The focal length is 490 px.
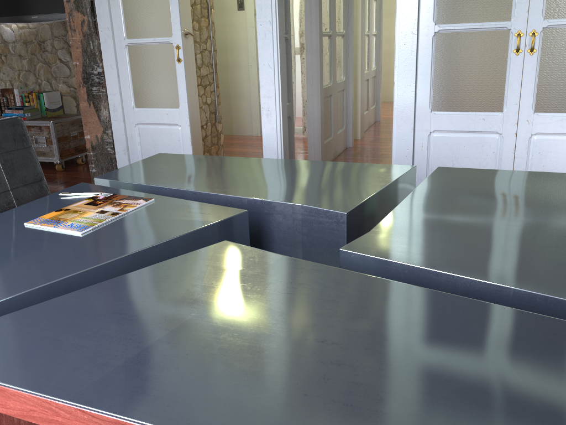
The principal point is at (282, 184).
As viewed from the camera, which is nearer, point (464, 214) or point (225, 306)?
point (225, 306)

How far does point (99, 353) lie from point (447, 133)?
231 cm

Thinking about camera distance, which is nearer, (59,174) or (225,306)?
(225,306)

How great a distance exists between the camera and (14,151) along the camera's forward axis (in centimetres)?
167

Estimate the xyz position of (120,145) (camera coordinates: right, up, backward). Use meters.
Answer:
(-1.15, 0.28, -3.45)

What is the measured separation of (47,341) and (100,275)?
30cm

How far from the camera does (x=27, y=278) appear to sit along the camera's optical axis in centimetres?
107

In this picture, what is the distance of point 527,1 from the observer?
2365 millimetres

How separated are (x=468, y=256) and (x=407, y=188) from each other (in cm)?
74

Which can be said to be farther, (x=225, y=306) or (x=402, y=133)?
(x=402, y=133)

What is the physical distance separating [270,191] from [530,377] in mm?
1026

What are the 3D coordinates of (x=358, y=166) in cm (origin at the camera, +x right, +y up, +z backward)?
(29, 7, -188)

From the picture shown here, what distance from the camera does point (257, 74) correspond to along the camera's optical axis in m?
5.96

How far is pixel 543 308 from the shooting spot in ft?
3.04

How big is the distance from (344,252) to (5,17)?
16.6 ft

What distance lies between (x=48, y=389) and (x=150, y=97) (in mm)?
2771

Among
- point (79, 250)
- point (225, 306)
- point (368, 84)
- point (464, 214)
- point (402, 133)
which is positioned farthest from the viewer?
point (368, 84)

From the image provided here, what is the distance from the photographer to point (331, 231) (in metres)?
1.44

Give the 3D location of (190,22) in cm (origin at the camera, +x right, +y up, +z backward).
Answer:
(-80, 142, -428)

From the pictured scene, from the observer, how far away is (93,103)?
11.4 ft

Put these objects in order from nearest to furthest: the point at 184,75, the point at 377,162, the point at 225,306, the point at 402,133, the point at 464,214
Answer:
the point at 225,306, the point at 464,214, the point at 402,133, the point at 184,75, the point at 377,162

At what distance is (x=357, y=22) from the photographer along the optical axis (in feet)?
17.7

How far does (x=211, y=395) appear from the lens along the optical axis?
27.1 inches
